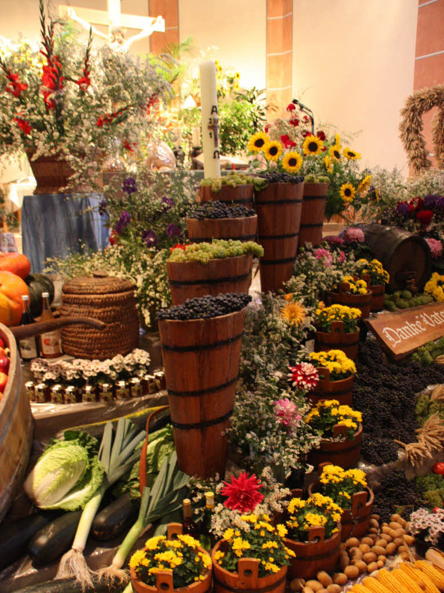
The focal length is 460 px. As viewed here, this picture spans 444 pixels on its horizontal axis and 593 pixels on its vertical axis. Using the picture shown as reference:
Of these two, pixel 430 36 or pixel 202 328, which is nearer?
pixel 202 328

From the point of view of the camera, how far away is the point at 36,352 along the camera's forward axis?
8.26 ft

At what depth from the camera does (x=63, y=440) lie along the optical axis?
1970mm

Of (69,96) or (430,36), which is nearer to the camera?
(69,96)

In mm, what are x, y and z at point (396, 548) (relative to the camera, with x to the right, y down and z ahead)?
(774, 1116, 2047)

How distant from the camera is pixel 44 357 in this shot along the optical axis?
2.49m

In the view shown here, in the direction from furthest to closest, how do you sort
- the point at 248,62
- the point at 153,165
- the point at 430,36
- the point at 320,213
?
1. the point at 248,62
2. the point at 430,36
3. the point at 153,165
4. the point at 320,213

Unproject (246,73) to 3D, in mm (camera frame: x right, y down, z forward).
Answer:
(501, -4477, 9297)

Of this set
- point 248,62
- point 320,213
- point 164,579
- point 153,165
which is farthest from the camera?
point 248,62

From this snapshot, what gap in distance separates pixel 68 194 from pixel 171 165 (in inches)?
46.9

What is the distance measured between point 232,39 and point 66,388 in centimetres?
895

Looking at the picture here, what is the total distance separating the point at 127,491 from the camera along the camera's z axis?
1901mm

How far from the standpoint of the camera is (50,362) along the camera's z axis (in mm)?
2387

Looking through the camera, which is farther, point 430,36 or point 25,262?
point 430,36

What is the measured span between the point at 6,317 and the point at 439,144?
4.77 metres

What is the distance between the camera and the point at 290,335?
2510 mm

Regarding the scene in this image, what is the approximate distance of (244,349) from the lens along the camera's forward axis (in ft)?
7.52

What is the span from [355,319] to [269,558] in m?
1.58

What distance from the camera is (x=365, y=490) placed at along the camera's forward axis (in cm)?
219

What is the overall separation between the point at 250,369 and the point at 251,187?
3.12 feet

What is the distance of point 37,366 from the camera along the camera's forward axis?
93.0 inches

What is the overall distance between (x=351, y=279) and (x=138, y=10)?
8.36 metres

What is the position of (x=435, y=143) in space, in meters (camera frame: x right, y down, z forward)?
(2.38, -1.70, 5.15)
